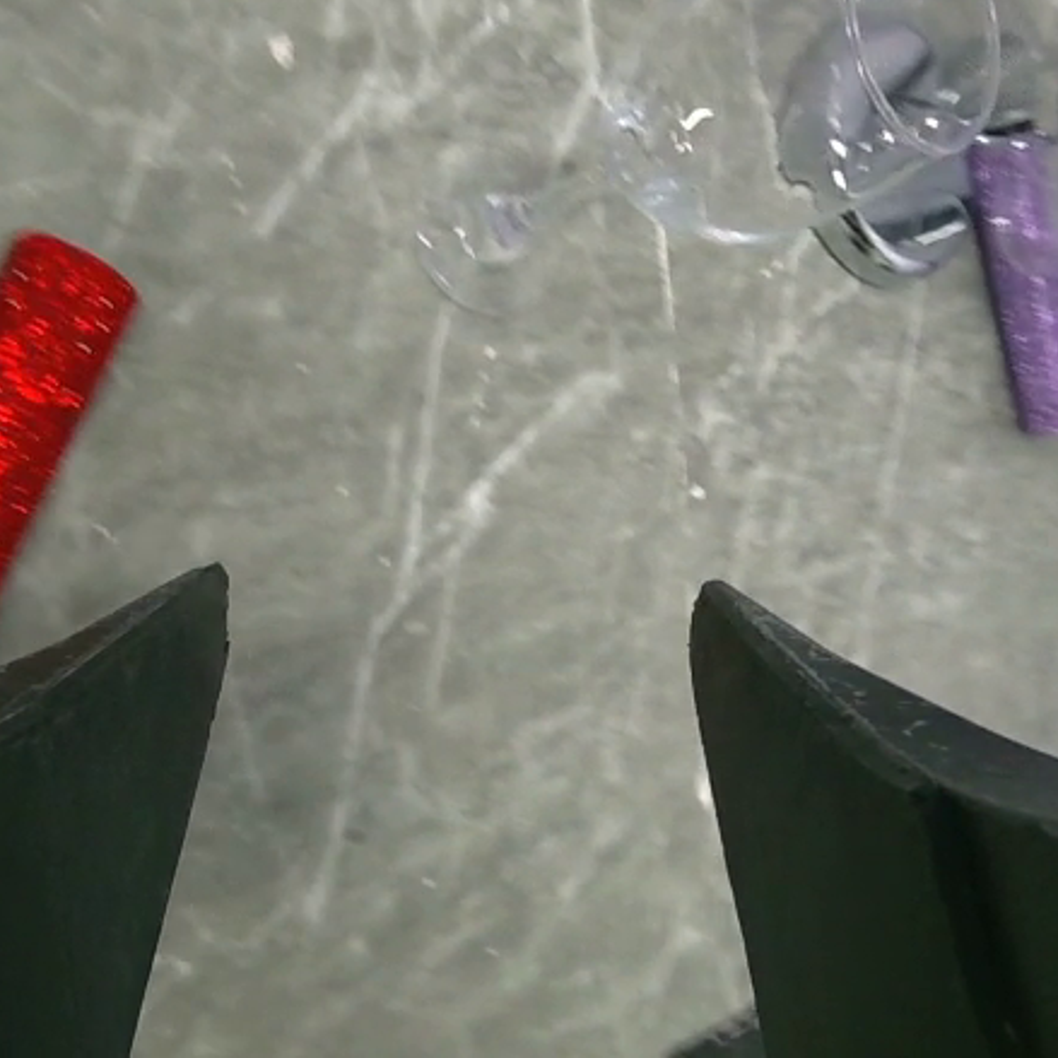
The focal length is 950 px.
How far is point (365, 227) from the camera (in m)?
0.355
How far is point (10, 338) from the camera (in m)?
0.257
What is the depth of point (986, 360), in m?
0.583
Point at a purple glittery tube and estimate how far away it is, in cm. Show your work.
Location: (1020, 237)
Edge pixels: (1005, 138), (1051, 436)
Size in pixels = √((1051 - 1005)² + (436 - 138)²) = 302 px
Actual size ≈ 18.1 cm
Distance = focal length × actual size / size in pixels = 950 × 18.1 / 302 = 56.9 cm
